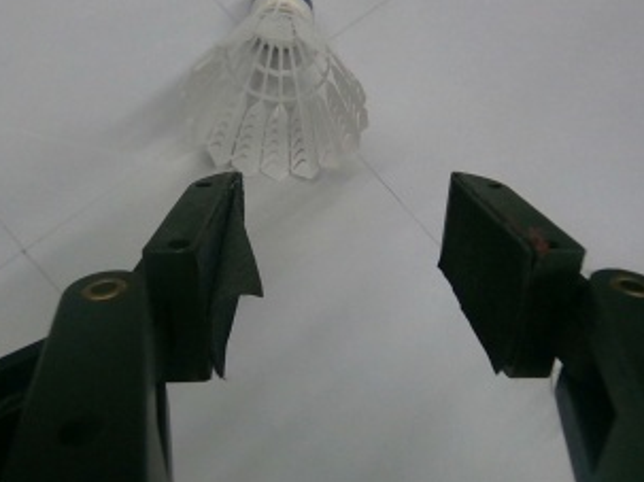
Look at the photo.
Which one is more distant from the lens: the spot at pixel 426,35 or the spot at pixel 336,243?
the spot at pixel 426,35
Would you say the spot at pixel 253,427 lies more than 7.9 centimetres from where the camera is?
yes
Distance to the spot at pixel 543,32 exceeds distance to the spot at pixel 589,389 by how much?
15.6 centimetres
Estimate the camera's range to the spot at pixel 613,330.
6.6 centimetres
How much distance lies between the spot at pixel 589,389 and the spot at pixel 336,243, point to point?
11.8 centimetres
